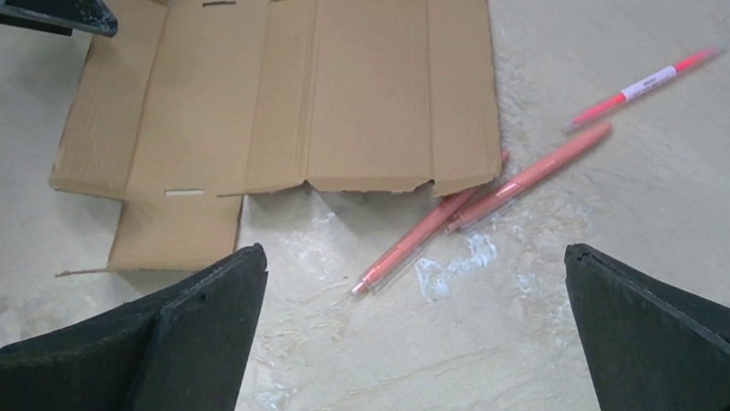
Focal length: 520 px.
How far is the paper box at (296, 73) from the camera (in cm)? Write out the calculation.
True size ≈ 31.7 cm
Edge pixels: (76, 95), (492, 55)
Size in pixels = sqrt((492 - 76)^2 + (95 - 55)^2) = 418 px
Distance from the camera = focal length * true size / size in pixels = 520 * 31.7 / 418 = 39.4 cm
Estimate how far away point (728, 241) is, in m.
0.345
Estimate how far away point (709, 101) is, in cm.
39.1
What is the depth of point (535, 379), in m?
0.313
